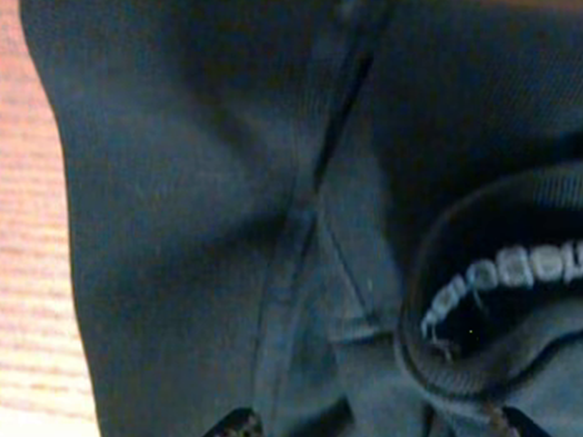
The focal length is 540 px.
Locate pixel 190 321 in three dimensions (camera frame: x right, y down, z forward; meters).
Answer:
(-0.027, 0.028, 0.153)

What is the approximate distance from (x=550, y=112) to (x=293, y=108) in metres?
0.059

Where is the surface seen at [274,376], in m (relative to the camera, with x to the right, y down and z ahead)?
(-0.004, 0.043, 0.149)

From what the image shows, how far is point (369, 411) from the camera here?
0.467ft

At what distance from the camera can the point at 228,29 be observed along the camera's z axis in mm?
130

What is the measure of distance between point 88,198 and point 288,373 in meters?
0.070

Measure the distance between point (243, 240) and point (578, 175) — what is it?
83 mm

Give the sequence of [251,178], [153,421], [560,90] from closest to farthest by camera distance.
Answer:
[560,90] → [251,178] → [153,421]

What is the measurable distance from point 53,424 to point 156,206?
0.087 meters

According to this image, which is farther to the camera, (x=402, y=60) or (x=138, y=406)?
(x=138, y=406)

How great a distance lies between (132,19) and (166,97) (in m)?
0.018

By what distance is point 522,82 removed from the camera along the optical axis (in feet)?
0.380

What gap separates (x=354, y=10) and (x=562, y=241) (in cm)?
7.1

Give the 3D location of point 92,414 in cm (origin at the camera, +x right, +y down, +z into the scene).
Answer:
(-6.2, 6.2, 17.9)

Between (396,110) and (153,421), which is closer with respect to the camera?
(396,110)

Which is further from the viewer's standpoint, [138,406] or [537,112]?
[138,406]

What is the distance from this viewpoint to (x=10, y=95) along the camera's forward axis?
0.481 feet

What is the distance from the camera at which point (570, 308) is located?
0.370ft

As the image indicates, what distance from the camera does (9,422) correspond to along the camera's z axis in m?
0.183

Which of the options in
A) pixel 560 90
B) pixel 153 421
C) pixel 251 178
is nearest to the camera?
pixel 560 90

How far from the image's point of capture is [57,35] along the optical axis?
13.5 centimetres

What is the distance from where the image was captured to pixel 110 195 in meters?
0.149

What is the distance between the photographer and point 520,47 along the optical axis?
0.116 m
